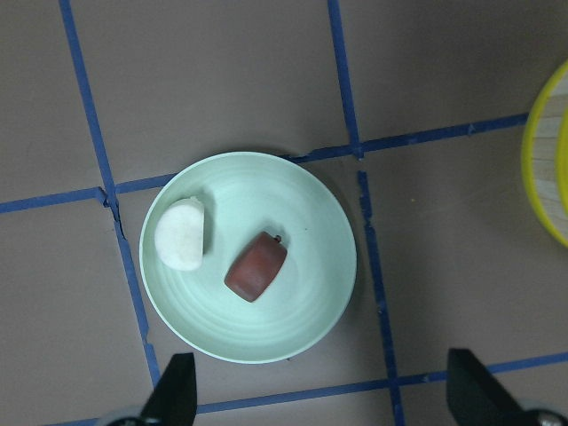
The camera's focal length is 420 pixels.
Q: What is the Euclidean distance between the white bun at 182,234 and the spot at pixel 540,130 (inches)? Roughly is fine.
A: 13in
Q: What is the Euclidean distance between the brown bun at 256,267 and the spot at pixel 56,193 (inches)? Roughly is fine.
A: 8in
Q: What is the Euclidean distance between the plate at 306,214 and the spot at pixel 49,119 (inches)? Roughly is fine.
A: 10in
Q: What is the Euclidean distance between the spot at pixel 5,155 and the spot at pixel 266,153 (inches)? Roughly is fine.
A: 9in
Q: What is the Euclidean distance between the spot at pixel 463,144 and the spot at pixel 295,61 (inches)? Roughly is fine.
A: 6in
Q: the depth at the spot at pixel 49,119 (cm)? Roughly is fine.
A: 36cm
